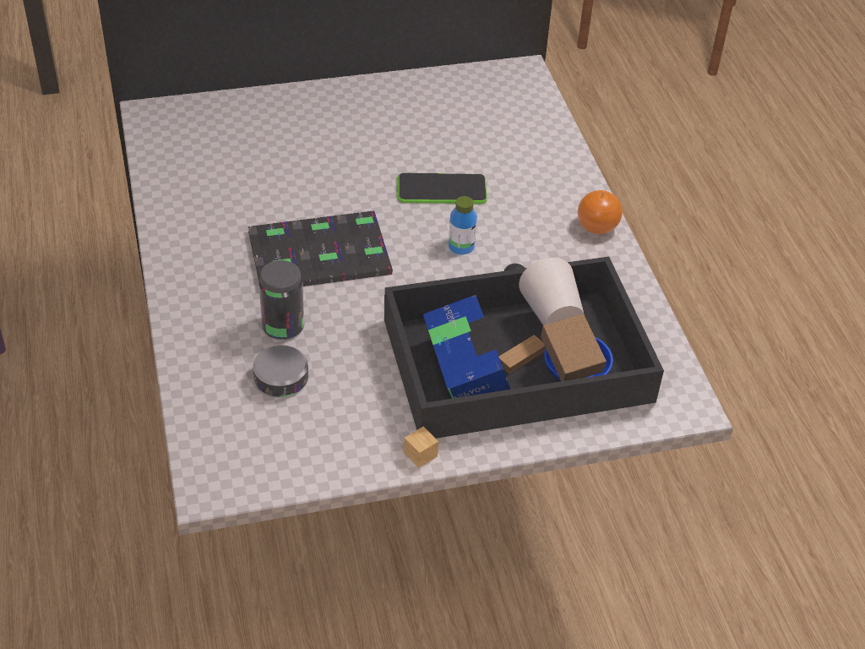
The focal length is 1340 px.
I'd like the distance from the camera to the bottle at column 463, row 226. I need it in m.
2.27
What's the distance to the block at column 522, row 354 from the camera position (m)?
2.13
The cup at column 551, row 290 — depth (m)?
2.11
What's the extra depth of point column 424, row 498 beyond point column 446, row 307 (m)?
0.60
If you measured from the camera, how much farther would point column 263, row 195 be than the box at column 573, row 348 (m)?
0.35
What's the distance to point column 835, row 166 from the camera position (m)?
3.52
How much distance separates the camera from point column 624, row 317 (m)?
2.15
Point column 414, row 314: less than 3.8 metres from camera? Answer yes or no.
yes
